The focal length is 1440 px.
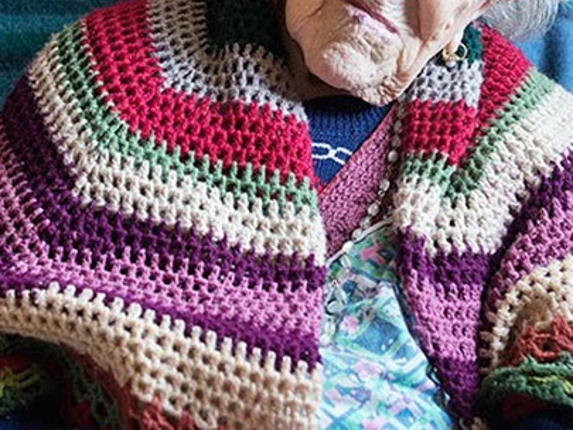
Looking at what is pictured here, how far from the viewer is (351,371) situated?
51.0 inches

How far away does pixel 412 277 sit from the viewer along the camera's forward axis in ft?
4.31

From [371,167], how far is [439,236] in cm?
10

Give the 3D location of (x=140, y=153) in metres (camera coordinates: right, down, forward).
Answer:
(-0.13, -0.05, 1.28)

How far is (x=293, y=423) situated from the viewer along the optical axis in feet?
3.96

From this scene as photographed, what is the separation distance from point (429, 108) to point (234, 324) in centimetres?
31

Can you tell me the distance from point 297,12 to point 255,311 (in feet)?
0.94

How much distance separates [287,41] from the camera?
54.4 inches

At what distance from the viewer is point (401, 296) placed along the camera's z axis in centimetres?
133

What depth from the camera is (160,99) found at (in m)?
1.31

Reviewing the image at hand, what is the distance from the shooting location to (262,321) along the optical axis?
1.23 meters

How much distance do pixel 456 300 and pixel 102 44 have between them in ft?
1.34

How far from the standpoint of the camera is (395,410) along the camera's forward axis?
128cm

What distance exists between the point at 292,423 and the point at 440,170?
293mm

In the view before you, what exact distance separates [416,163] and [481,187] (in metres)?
0.06

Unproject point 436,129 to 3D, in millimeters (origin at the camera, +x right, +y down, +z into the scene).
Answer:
(142, -81, 1365)

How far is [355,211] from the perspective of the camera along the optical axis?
1367 mm

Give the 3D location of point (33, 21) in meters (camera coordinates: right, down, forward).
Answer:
(-0.28, -0.21, 1.58)
